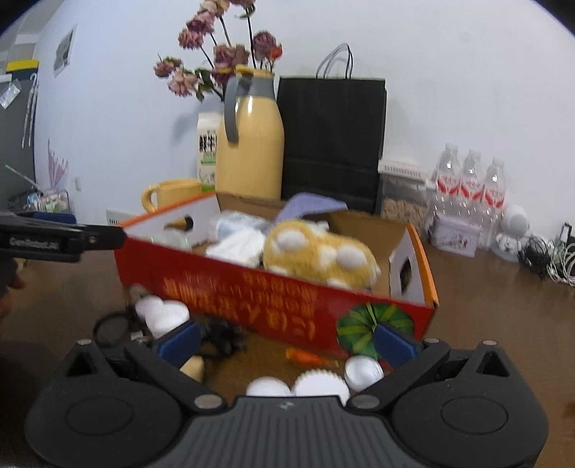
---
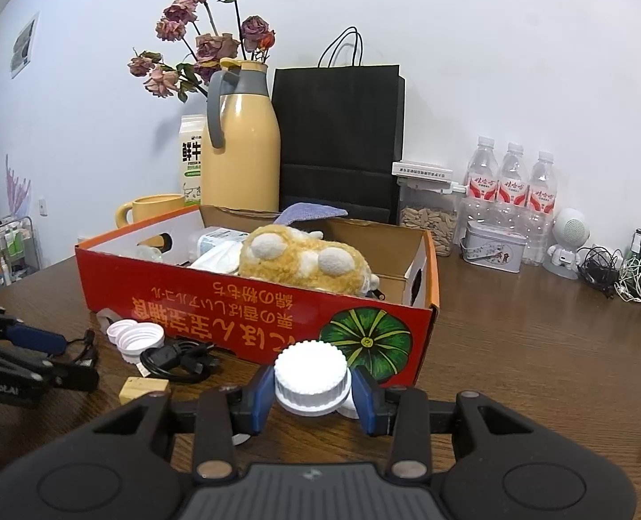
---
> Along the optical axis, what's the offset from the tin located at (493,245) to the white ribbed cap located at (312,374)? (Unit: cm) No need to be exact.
-37 cm, approximately.
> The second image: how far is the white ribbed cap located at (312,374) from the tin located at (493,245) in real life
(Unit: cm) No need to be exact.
Looks like 48 cm.
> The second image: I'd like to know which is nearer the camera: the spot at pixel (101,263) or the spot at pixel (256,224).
Going with the spot at pixel (101,263).
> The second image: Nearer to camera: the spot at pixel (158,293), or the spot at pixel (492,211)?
The spot at pixel (158,293), I think.
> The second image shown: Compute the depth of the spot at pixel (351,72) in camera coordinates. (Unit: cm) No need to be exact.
53 cm from the camera.
